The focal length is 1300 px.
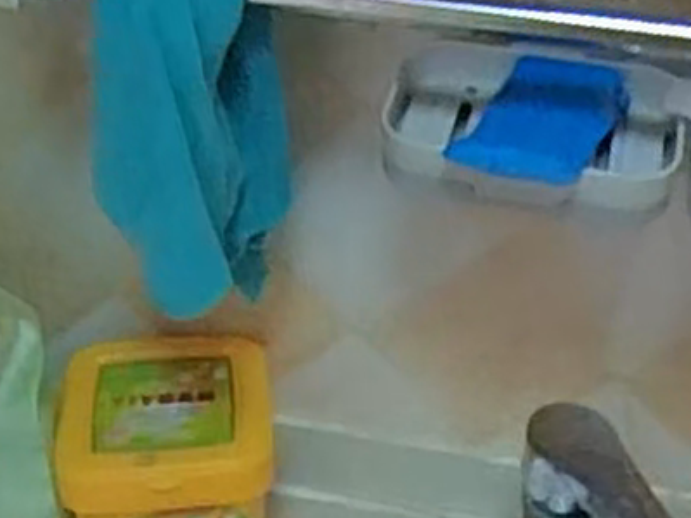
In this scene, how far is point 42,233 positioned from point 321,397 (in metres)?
0.198

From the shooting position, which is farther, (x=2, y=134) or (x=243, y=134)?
(x=2, y=134)

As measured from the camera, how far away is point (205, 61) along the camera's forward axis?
54.2cm

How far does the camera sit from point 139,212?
56.8 centimetres

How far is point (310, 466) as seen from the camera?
2.651 feet

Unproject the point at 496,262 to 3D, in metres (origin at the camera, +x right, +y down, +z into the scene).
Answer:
(0.081, 0.002, 0.710)

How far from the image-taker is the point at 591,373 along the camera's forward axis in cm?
72.3

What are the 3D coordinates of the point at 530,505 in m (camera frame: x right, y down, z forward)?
(0.092, 0.123, 0.658)

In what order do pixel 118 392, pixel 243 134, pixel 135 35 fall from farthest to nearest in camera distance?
pixel 118 392
pixel 243 134
pixel 135 35

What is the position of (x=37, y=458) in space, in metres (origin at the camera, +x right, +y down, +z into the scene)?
(-0.165, 0.107, 0.694)

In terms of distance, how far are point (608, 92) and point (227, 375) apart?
28.2 centimetres

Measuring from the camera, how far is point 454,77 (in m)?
0.614

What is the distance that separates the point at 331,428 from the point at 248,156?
0.256 m

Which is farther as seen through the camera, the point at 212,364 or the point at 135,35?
the point at 212,364

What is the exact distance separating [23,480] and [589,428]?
0.975 ft

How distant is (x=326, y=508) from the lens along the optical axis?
2.645 ft

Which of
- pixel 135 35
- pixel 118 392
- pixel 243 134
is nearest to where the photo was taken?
pixel 135 35

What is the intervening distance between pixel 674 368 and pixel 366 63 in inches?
10.12

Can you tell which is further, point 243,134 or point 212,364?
point 212,364

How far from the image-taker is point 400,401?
2.561 ft

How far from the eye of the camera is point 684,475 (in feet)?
2.514

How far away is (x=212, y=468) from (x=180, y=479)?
2.0cm

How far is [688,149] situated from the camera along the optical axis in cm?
55.6
